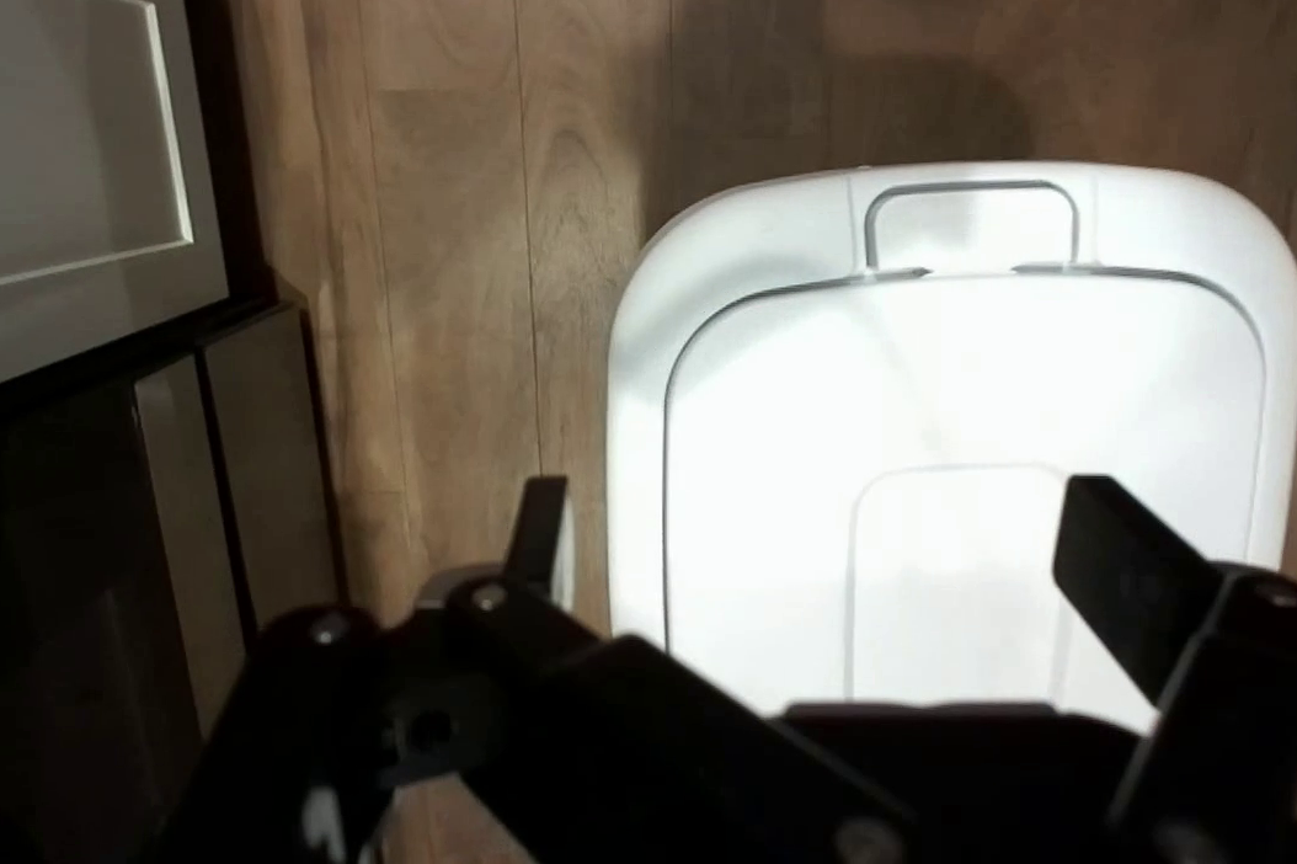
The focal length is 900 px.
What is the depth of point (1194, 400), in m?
0.391
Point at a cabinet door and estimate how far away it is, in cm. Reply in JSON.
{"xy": [19, 163], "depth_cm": 54.6}
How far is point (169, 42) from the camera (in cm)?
72.7
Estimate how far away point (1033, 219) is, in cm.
37.6
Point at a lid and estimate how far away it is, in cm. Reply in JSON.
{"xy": [793, 383], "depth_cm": 38.7}
